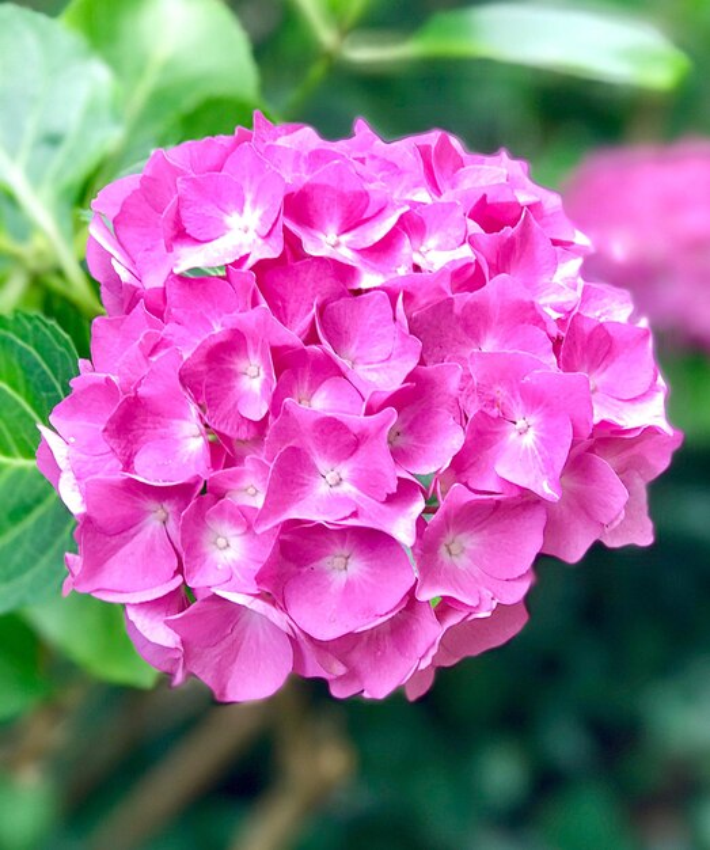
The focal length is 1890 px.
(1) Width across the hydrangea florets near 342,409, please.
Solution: 0.158 m
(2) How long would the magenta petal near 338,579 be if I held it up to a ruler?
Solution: 0.039 m
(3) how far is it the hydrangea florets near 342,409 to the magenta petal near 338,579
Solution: 0.043 m
